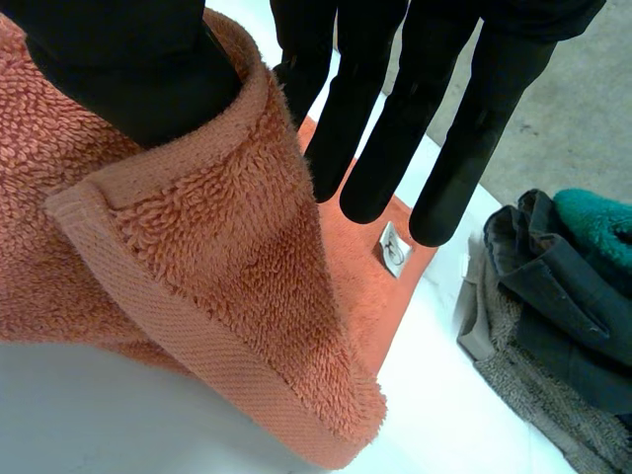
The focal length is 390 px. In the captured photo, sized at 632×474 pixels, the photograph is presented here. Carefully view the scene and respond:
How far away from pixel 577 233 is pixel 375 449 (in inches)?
7.63

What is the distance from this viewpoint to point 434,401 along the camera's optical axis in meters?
0.231

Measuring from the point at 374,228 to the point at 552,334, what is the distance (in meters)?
0.143

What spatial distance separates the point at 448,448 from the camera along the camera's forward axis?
0.213 metres

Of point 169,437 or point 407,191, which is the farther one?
point 407,191

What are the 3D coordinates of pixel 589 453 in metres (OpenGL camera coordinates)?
(0.187, -0.149, -0.261)

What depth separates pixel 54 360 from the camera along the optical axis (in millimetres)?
134

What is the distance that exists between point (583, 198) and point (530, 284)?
0.348ft

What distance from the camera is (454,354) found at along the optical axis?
27.4 cm

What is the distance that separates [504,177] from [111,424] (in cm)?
64.4

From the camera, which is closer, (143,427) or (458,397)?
(143,427)

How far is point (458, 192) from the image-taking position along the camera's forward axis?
0.392 feet

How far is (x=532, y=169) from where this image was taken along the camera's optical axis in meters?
0.605

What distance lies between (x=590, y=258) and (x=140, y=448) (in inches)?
10.44

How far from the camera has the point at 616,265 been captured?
0.229 m

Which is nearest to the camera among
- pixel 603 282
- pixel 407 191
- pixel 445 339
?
pixel 603 282

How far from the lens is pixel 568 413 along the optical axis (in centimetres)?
26.0

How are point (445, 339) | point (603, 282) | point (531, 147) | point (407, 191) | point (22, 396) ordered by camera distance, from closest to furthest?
point (22, 396), point (603, 282), point (445, 339), point (407, 191), point (531, 147)

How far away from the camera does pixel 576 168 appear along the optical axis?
1.899ft

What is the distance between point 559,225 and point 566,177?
344 millimetres

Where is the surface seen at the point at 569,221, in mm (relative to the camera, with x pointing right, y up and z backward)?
(191, 9, -287)

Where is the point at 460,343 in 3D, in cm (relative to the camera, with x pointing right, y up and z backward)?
(10.9, -8.1, -28.6)

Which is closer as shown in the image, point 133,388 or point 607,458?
point 133,388
